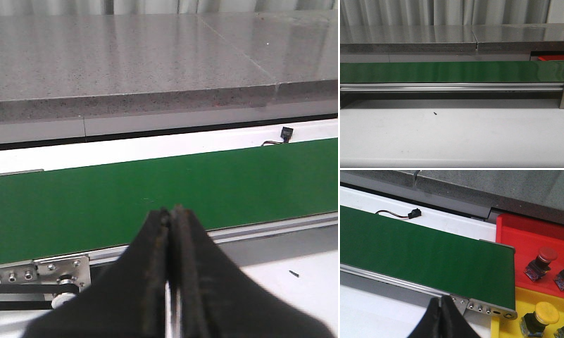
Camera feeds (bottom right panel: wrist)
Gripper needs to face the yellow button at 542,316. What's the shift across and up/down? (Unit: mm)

157 mm to the right, 127 mm down

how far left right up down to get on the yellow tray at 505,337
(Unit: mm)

115 mm to the right, 191 mm down

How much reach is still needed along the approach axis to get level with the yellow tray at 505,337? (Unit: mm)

191 mm

